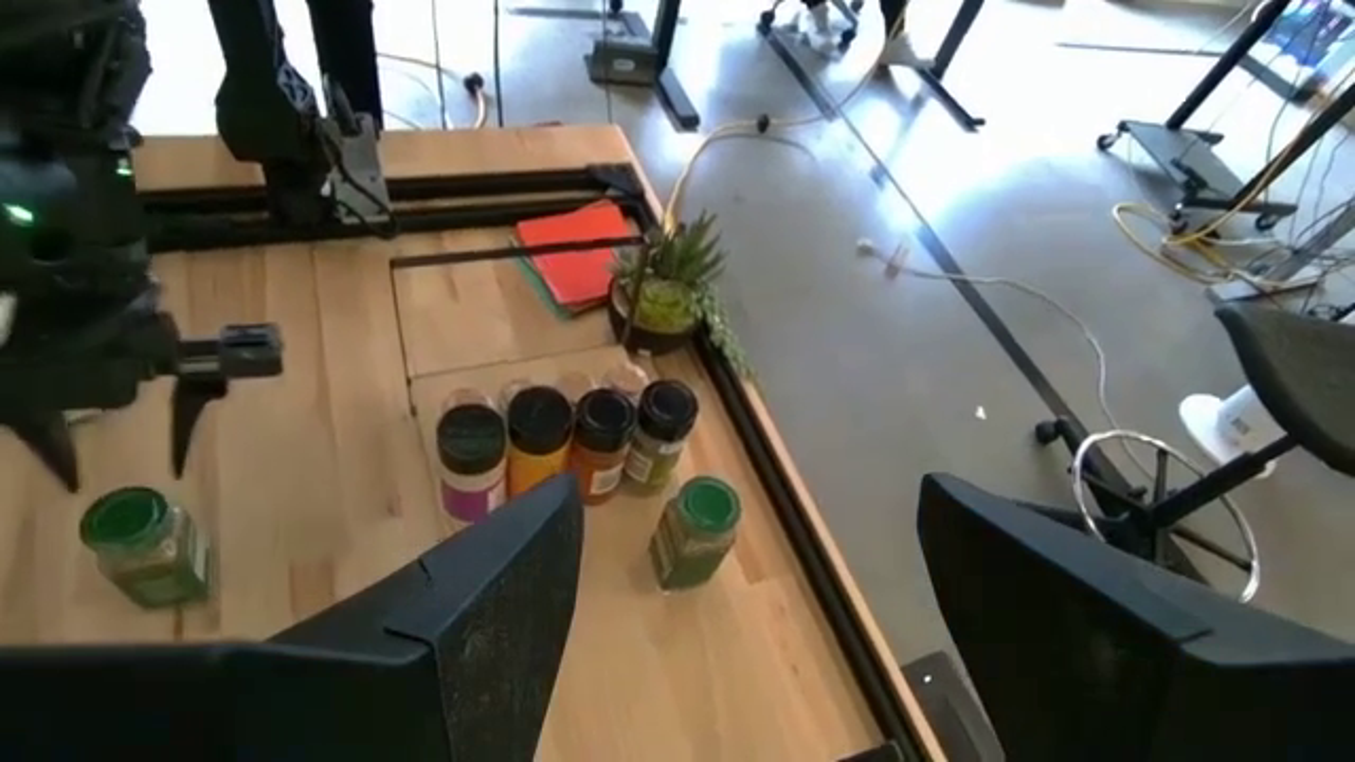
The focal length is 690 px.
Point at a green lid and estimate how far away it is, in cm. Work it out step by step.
Position in the image: (708, 498)
Endpoints: (680, 504), (739, 504)
Span in pixels = 739 − 680 = 59 px
Real span ≈ 4.0 cm
Depth = focal length × real span / span in pixels = 690 × 4.0 / 59 = 46.8 cm
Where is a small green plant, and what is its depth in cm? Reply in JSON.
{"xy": [684, 267], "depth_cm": 68.7}
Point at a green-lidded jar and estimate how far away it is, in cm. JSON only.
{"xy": [138, 530], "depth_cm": 41.1}
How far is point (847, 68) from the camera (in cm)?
308.1
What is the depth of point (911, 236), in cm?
238.4
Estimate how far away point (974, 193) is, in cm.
266.4
